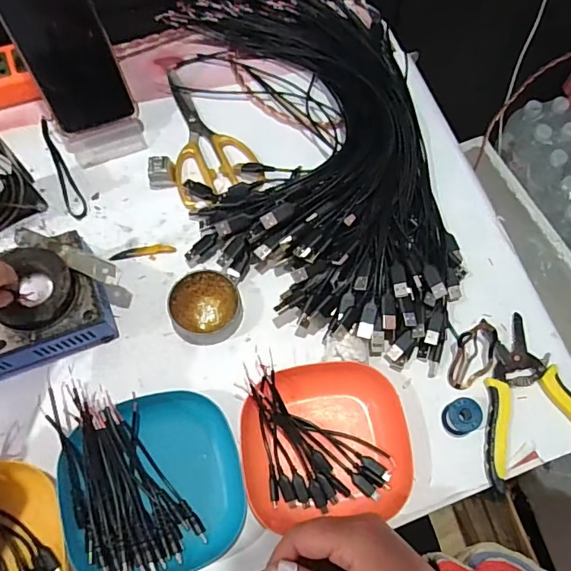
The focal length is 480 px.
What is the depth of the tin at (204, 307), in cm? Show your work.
Edges: (167, 307), (242, 307)
Real size ≈ 7.0 cm
Size in pixels = 242 - 167 = 75 px
Depth = focal length × real size / size in pixels = 480 × 7.0 / 75 = 44.8 cm
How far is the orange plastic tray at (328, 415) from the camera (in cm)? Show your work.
Edges: (239, 447), (411, 447)
Real size ≈ 15.0 cm
Size in pixels = 411 - 239 = 172 px
Depth = focal length × real size / size in pixels = 480 × 15.0 / 172 = 41.9 cm
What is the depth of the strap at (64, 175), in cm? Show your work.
Edges: (42, 118), (82, 219)
Real size ≈ 11.1 cm
Size in pixels = √((82 - 42)² + (219 - 118)²) = 109 px
Depth = focal length × real size / size in pixels = 480 × 11.1 / 109 = 48.9 cm
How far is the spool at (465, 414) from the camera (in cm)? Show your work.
Edges: (440, 417), (483, 417)
Real size ≈ 3.9 cm
Size in pixels = 483 - 440 = 43 px
Depth = focal length × real size / size in pixels = 480 × 3.9 / 43 = 43.5 cm
